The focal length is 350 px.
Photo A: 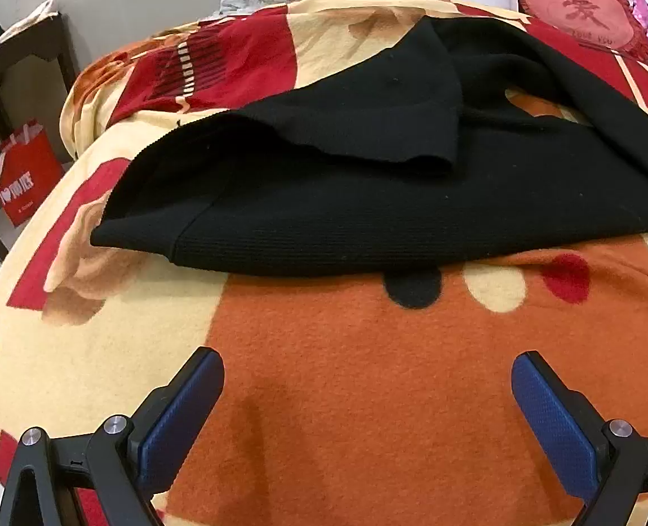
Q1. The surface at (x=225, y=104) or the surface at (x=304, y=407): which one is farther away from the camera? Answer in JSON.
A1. {"answer": "surface at (x=225, y=104)"}

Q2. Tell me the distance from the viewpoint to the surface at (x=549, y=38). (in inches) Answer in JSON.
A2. {"answer_in": 10.1}

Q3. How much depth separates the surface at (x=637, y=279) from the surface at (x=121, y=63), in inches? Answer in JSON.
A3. {"answer_in": 13.0}

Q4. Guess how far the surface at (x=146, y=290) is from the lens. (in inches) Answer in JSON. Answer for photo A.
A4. {"answer_in": 6.6}

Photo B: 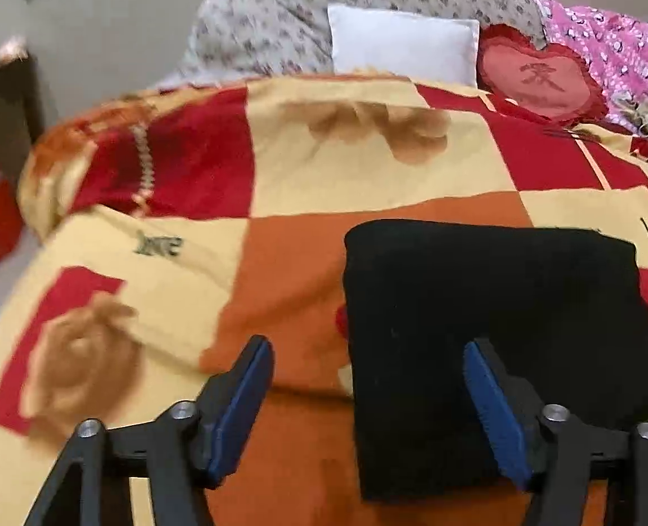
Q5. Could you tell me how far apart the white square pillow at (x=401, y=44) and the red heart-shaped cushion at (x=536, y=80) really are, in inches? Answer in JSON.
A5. {"answer_in": 15.1}

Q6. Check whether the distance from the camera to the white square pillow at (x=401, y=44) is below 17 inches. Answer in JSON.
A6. {"answer": false}

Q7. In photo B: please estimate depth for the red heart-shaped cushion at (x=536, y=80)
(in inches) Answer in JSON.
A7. {"answer_in": 28.1}

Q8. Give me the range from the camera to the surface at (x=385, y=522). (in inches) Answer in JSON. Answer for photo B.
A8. {"answer_in": 4.8}

